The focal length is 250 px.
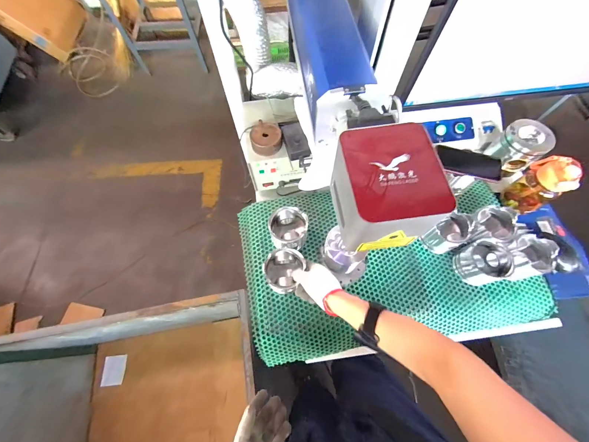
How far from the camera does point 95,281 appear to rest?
1.420 m

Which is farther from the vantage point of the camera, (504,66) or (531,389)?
(531,389)

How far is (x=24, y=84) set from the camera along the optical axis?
6.077 ft

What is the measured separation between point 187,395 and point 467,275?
41.22 inches

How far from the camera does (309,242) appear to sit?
660 mm

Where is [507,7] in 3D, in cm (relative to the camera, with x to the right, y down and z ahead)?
(53.6, -53.8, 64.0)

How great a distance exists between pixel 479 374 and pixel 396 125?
302 millimetres

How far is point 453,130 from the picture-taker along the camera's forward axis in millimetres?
778

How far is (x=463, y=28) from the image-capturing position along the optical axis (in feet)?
2.338

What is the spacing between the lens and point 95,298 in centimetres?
139.1

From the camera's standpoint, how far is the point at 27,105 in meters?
1.813

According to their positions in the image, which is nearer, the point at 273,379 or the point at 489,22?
the point at 489,22

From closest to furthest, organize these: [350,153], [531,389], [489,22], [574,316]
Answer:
1. [350,153]
2. [489,22]
3. [574,316]
4. [531,389]

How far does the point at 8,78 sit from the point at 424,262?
295.7cm

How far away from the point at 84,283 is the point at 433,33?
181.3 centimetres

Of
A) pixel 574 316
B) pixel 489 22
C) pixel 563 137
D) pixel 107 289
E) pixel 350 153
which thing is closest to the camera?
pixel 350 153

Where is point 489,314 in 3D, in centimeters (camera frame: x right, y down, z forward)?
(47.4, 22.9, 61.9)

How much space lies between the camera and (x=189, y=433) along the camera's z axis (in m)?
0.943

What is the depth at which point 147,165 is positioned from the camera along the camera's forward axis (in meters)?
1.659

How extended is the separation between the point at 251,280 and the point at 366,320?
30.8cm

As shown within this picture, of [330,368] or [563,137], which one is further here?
[563,137]

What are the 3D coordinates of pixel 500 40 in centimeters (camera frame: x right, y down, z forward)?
(54.5, -47.9, 67.4)

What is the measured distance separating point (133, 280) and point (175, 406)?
791 mm
